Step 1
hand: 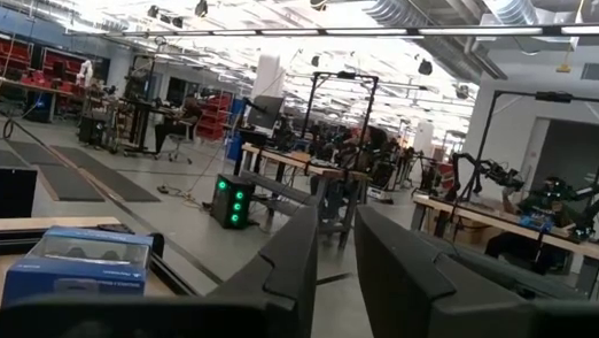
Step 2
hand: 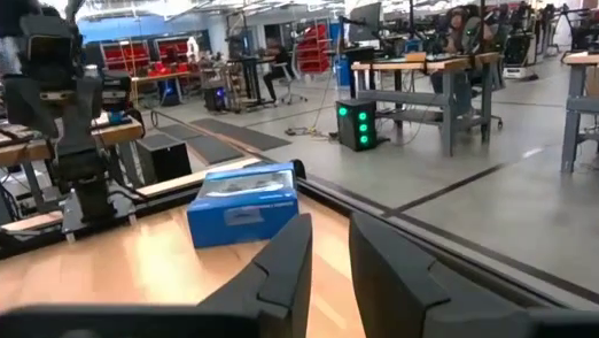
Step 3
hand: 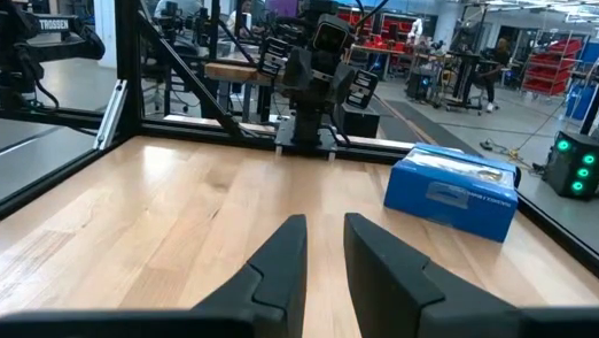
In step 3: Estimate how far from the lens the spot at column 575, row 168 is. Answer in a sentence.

From where the picture was taken, the spot at column 575, row 168 is about 10 ft away.

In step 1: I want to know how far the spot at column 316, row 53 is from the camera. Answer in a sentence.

The depth of the spot at column 316, row 53 is 18 ft.

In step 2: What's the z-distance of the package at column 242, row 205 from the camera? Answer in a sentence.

From where the picture was taken, the package at column 242, row 205 is about 2 ft away.

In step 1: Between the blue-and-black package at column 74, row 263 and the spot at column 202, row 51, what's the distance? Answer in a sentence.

In the real scene, the blue-and-black package at column 74, row 263 and the spot at column 202, row 51 are separated by 18 ft, point to point.

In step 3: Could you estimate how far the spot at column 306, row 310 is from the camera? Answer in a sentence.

The camera is separated from the spot at column 306, row 310 by 1 ft.

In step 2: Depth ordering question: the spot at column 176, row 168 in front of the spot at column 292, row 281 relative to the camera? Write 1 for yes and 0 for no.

0

